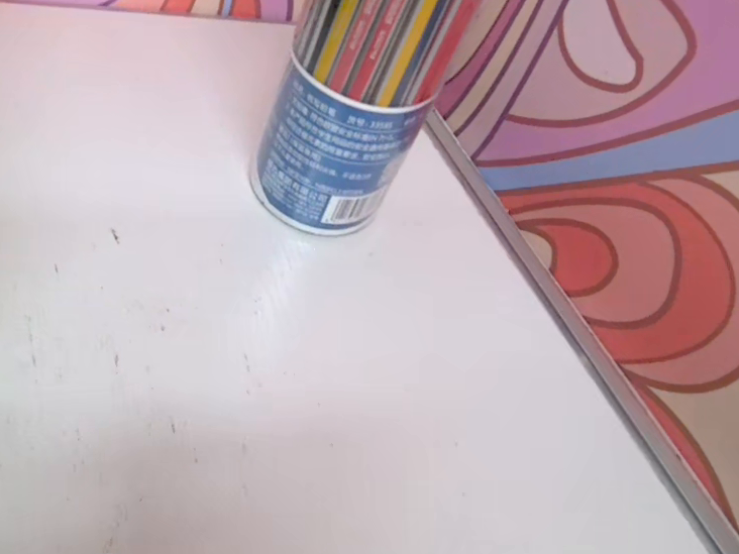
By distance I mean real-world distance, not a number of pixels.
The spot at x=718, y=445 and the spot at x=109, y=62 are 34.5 cm apart.
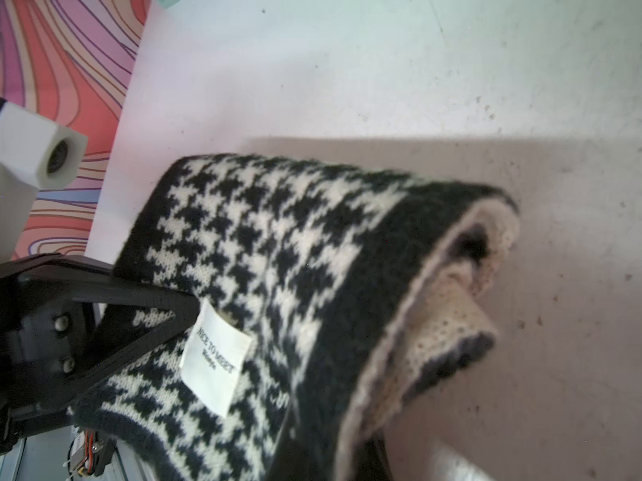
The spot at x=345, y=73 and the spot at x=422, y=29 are 5.0 cm apart.
